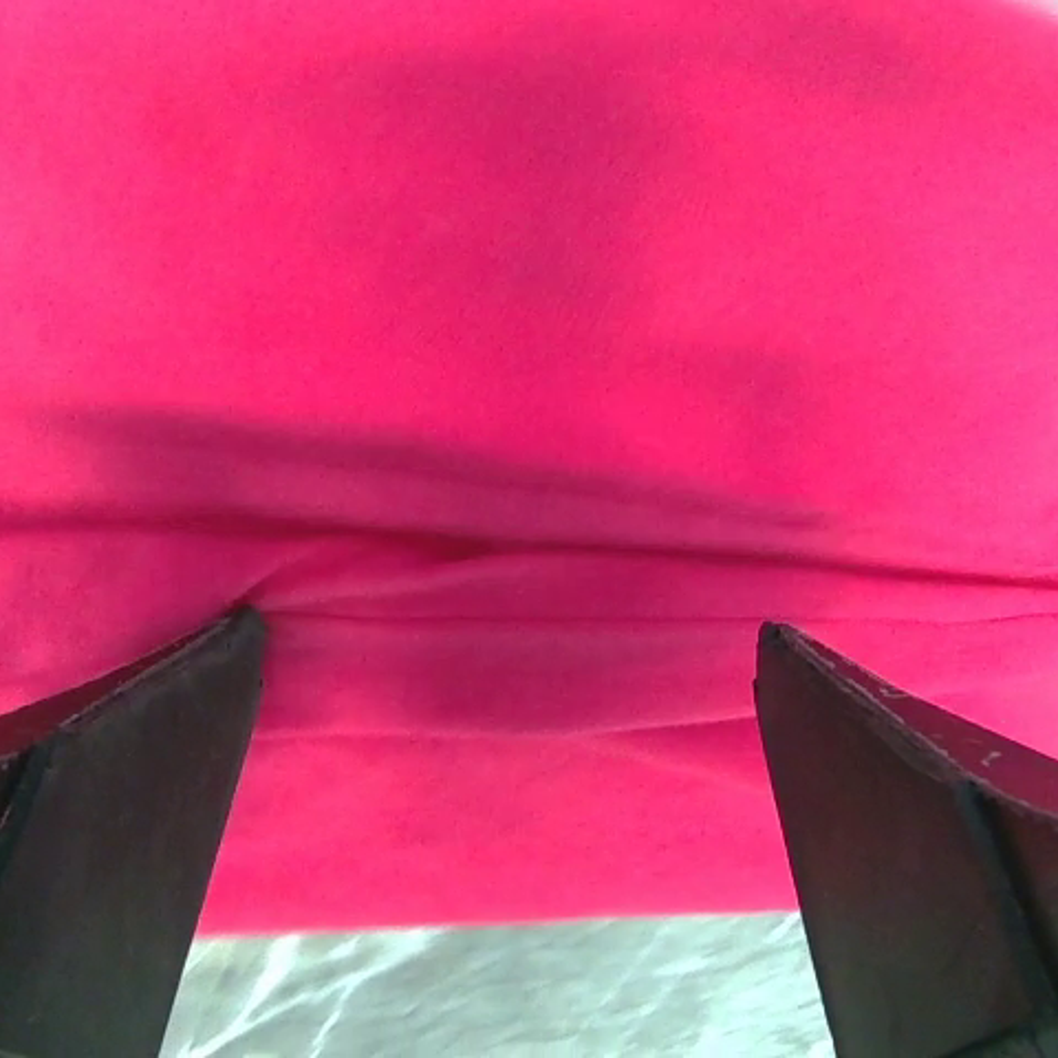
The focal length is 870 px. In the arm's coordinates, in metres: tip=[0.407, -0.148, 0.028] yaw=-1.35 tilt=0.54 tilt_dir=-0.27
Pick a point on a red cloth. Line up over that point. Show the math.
Red cloth: at (534, 347)
Going straight down, the gripper lands at: (486, 597)
Gap right in the picture ≈ 0.008 m
Gap up in the picture ≈ 0.046 m
Picture right, in the arm's axes = (cos(yaw), sin(yaw)) = (cos(-1.35), sin(-1.35)) = (0.219, -0.976)
Picture up, in the arm's axes = (-sin(yaw), cos(yaw)) = (0.976, 0.219)
Move = gap right × picture right + gap up × picture up = 0.008 × (0.219, -0.976) + 0.046 × (0.976, 0.219) = (0.047, 0.002) m
New position = tip + move = (0.407, -0.148) + (0.047, 0.002) = (0.454, -0.146) m
Distance to move = √(0.047² + 0.002²) = 0.047 m
Lined up already (within 0.02 m)? 0.047 ≥ 0.02, so no
